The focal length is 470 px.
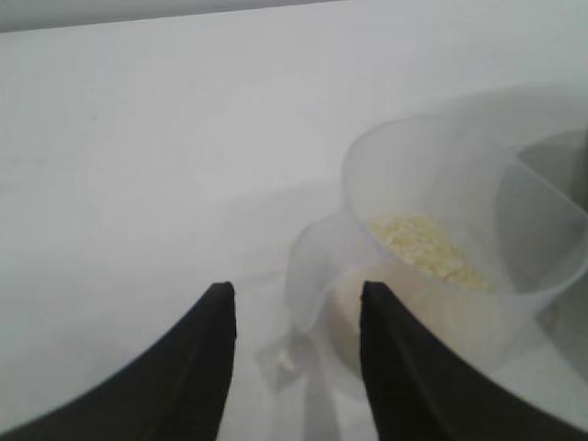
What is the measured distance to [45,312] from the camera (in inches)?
7.13

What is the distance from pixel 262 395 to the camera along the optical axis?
6.58 inches

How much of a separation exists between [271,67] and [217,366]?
0.255m

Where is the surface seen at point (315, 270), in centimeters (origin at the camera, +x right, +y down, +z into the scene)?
(0.7, 2.7, 20.7)

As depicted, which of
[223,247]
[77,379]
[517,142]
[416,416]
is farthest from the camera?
[517,142]

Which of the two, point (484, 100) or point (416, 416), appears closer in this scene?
point (416, 416)

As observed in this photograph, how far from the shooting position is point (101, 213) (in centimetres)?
21.8

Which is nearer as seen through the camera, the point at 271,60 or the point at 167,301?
the point at 167,301

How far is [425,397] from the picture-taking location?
72 mm

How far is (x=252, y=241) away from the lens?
21.5 centimetres

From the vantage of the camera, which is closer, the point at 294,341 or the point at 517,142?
the point at 294,341

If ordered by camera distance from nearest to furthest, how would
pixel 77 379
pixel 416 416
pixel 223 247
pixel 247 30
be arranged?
pixel 416 416 < pixel 77 379 < pixel 223 247 < pixel 247 30

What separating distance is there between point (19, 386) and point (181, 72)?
0.206 meters

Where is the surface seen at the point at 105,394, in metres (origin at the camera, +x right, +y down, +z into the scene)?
(-0.029, 0.028, 0.072)

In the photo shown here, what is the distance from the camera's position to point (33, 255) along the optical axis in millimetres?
199

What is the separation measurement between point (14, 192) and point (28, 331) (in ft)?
0.253

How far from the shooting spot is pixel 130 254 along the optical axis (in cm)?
20.4

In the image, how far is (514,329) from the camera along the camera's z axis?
0.196m

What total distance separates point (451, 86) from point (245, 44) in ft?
0.479

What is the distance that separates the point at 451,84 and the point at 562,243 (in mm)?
140

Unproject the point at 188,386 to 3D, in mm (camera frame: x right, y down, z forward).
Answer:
(-18, 28, 75)

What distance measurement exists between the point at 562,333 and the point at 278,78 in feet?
0.709

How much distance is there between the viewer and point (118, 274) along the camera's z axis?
0.196m
